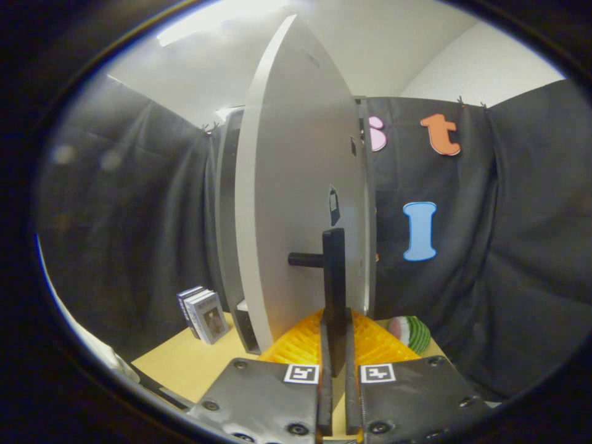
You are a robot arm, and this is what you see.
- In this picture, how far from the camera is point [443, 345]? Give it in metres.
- approximately 0.776 metres
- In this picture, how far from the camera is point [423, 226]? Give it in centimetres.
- approximately 76.9 centimetres
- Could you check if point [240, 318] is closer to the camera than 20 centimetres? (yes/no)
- no
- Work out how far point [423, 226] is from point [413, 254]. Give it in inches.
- approximately 6.5 inches
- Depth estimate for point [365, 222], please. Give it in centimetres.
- approximately 41.5 centimetres
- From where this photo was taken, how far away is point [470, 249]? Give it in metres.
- approximately 0.683 metres
